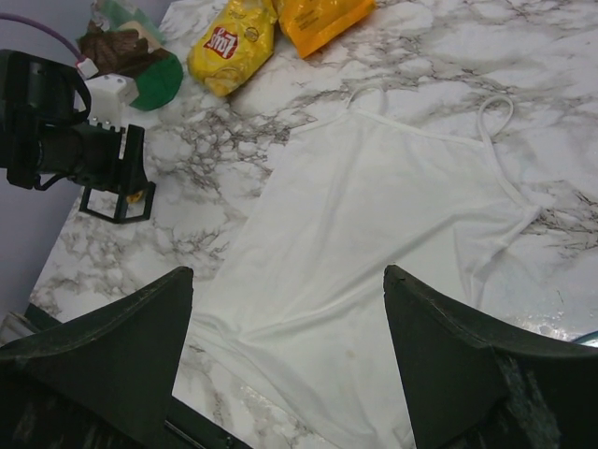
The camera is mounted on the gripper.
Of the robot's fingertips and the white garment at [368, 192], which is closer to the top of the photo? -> the white garment at [368, 192]
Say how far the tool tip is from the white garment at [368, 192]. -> 32.3 centimetres
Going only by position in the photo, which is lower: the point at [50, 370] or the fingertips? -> the point at [50, 370]
